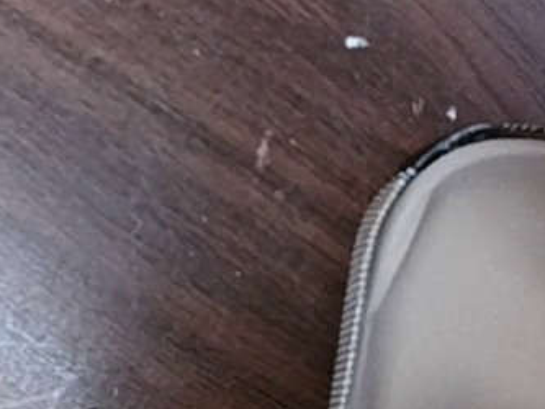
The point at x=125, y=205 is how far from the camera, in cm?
9.0
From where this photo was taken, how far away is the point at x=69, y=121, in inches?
3.5
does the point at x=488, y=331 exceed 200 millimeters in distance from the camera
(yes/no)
no
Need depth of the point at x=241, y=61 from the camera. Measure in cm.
9.1
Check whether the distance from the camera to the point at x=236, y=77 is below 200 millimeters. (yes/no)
yes
